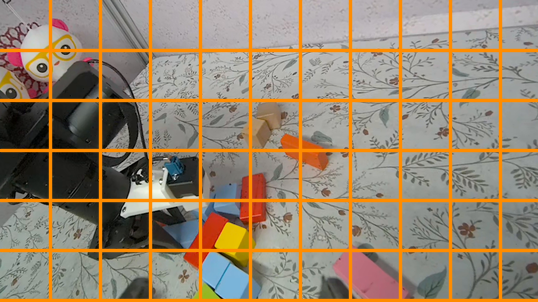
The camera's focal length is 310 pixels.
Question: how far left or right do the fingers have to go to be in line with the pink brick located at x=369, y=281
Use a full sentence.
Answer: Centering the tool tip on the pink brick located at x=369, y=281 calls for a sideways translation of 11.7cm to the right.

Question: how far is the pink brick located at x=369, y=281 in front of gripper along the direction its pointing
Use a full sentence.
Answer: Moving straight along its axis, the tool tip reaches the level of the pink brick located at x=369, y=281 after 12.6cm.

